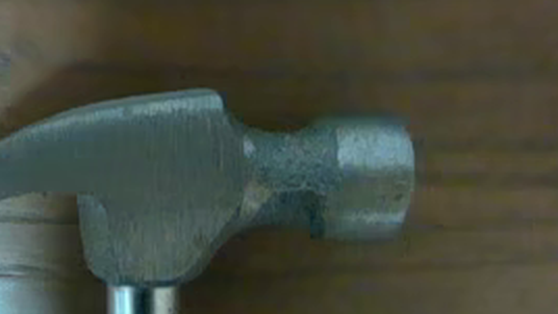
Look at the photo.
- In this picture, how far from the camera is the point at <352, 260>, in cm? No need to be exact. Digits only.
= 10
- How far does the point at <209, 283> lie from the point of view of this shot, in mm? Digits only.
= 97
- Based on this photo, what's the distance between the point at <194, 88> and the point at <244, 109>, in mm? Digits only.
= 7
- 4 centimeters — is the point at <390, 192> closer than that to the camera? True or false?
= False
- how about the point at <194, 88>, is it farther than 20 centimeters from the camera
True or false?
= False
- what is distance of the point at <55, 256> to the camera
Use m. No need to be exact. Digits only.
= 0.09
